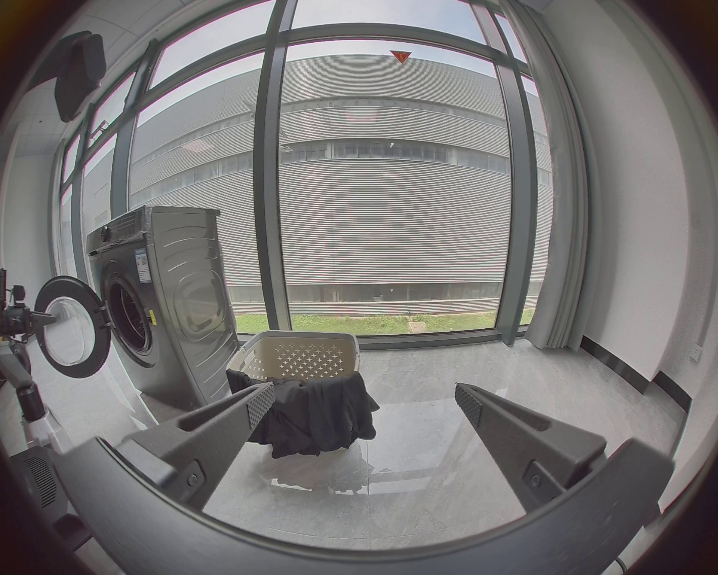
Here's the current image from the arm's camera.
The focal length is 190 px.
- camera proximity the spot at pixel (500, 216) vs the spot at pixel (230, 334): spot at pixel (230, 334)
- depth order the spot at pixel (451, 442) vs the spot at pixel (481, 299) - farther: spot at pixel (481, 299)
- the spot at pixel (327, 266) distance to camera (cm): 109.0
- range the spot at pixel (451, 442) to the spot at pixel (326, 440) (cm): 46.1
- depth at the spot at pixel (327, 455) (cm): 52.7
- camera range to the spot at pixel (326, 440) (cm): 43.1
